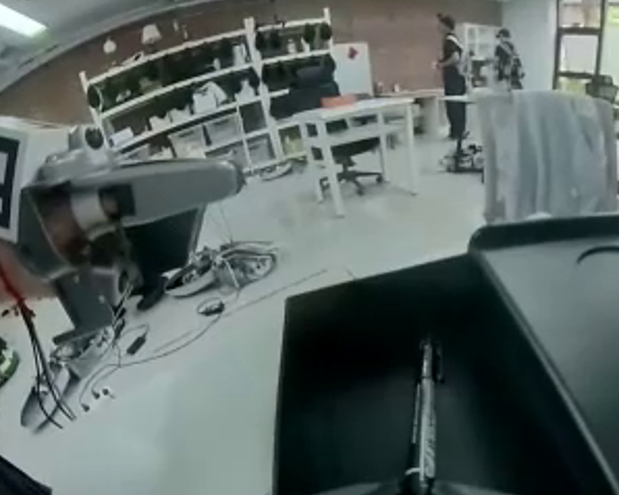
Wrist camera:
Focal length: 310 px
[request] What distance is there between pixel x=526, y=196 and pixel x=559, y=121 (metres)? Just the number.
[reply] 0.25
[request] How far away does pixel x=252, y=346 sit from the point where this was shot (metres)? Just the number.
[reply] 1.59
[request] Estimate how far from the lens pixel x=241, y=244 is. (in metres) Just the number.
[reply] 2.19
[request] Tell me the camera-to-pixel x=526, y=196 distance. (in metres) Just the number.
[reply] 0.77
